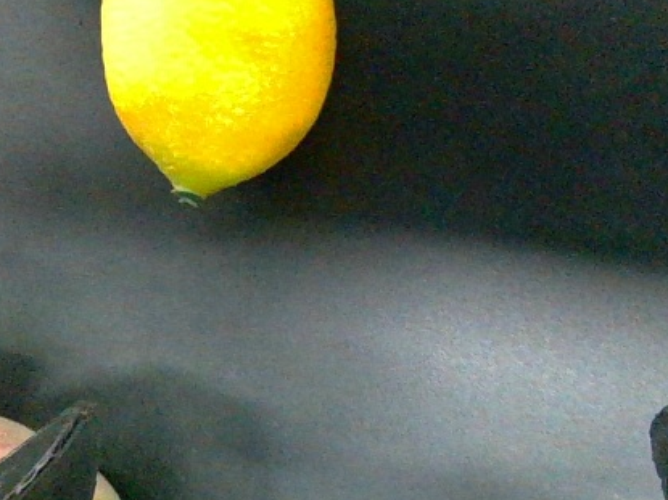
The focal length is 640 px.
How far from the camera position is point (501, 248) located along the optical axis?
0.655 ft

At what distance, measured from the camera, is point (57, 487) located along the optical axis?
0.08 metres

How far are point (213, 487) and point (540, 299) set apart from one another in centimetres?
11.6

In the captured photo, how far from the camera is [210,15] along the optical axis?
0.515 ft

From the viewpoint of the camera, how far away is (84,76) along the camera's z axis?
0.24 m

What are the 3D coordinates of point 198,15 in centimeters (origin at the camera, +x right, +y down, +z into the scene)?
(-3.3, -5.7, 15.7)

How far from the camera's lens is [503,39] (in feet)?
0.72

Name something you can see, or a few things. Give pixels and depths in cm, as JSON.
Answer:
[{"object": "shelf", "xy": [528, 295], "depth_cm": 19.5}, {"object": "lemon", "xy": [218, 36], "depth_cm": 15.8}]

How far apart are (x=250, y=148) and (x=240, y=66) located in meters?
0.02

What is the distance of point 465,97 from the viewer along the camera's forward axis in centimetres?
21.4

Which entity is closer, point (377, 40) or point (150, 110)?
point (150, 110)

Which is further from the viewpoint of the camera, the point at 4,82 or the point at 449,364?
the point at 4,82

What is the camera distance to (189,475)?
19.7 centimetres

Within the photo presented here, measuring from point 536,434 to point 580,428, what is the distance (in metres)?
0.01

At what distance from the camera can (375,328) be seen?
20.1cm

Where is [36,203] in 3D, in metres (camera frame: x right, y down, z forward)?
(-0.109, -0.017, 0.231)

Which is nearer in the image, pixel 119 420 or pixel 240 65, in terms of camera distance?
pixel 240 65

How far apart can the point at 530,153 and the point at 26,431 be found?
170mm
